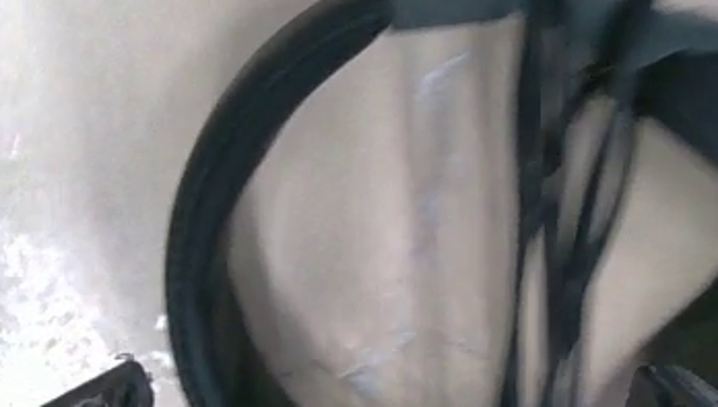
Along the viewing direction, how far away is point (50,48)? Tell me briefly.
Approximately 22.1 centimetres.
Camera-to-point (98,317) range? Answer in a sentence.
I'd say 24.4 centimetres.
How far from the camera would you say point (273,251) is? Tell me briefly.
About 24.3 centimetres.
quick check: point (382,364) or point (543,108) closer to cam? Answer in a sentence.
The nearer one is point (543,108).
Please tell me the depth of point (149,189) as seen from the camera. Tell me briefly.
Roughly 23.4 centimetres.
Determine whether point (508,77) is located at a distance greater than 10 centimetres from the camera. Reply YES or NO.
YES
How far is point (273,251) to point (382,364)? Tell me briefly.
Approximately 4.7 centimetres.
